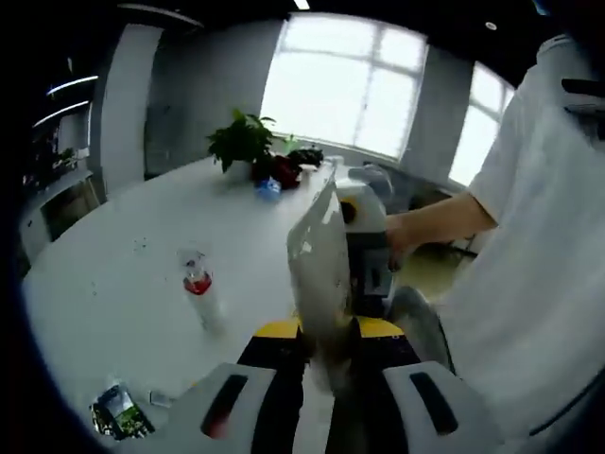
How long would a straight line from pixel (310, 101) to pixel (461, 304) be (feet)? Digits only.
7.7

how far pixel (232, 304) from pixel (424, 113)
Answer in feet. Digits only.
7.6

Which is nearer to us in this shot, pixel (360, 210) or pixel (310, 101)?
pixel (360, 210)

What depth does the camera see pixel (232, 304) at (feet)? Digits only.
1.2

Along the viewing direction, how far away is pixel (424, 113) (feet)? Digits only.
5.4

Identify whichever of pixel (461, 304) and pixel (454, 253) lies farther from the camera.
pixel (454, 253)

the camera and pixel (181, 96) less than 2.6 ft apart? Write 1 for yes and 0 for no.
0

